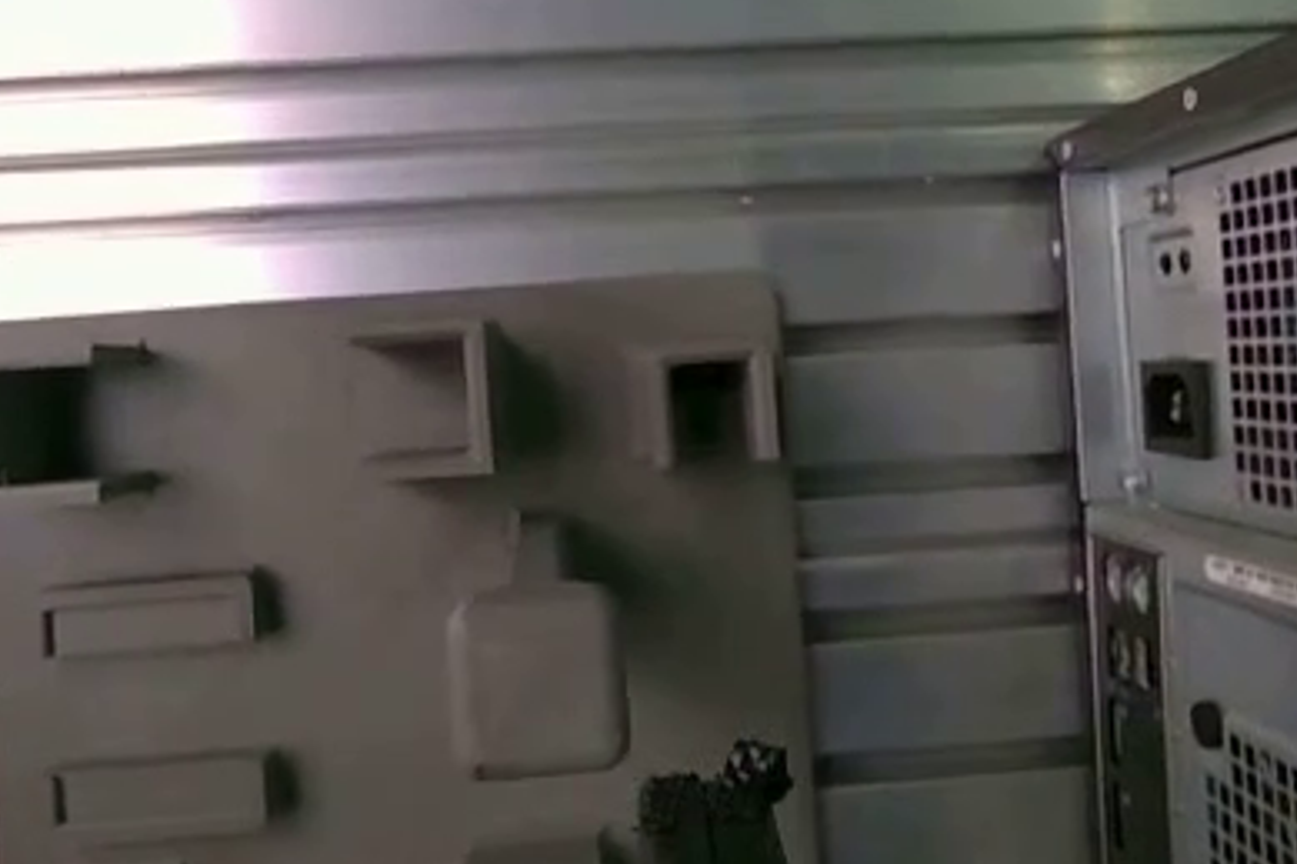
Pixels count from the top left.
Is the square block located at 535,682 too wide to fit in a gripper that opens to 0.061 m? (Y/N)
N
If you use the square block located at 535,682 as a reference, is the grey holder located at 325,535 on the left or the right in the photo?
left
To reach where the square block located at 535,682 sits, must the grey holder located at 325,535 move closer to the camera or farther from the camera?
closer
